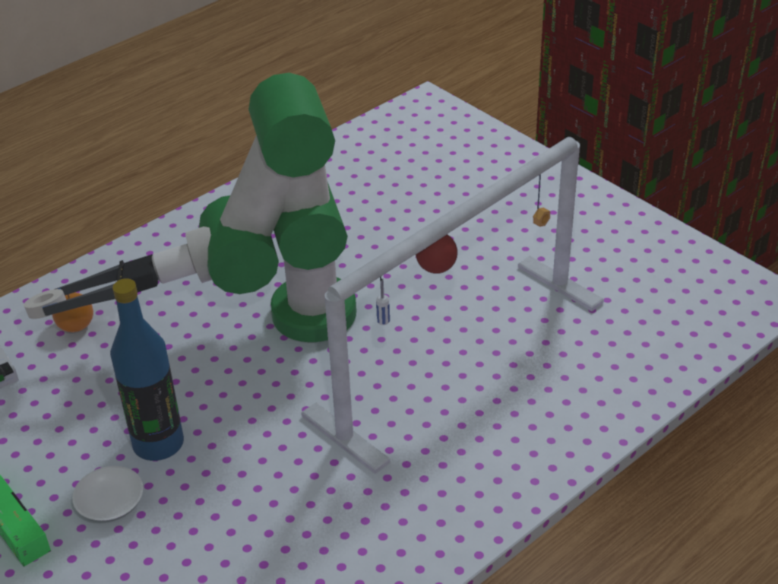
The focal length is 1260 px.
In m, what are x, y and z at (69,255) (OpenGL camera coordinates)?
(-0.928, 0.107, -3.649)

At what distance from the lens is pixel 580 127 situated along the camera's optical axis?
2851mm

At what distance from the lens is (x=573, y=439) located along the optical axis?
1.826 metres

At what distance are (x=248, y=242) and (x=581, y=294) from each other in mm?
565

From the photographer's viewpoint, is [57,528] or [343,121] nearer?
[57,528]

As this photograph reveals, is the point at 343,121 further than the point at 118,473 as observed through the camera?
Yes

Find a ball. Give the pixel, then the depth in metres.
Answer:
(438, 255), 1.749 metres

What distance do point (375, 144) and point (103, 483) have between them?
0.923 meters

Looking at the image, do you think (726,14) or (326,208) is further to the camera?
(726,14)

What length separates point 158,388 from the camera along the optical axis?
5.687 feet

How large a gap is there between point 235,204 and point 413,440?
0.433m

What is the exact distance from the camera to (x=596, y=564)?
9.098 ft

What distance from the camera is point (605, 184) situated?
229.5 centimetres

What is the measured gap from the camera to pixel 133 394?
5.673ft

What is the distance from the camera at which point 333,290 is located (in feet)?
5.410

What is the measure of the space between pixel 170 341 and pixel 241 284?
0.645 feet

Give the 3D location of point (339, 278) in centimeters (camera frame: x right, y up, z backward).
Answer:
(-8.2, 2.2, -206.1)

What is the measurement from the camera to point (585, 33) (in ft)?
8.858
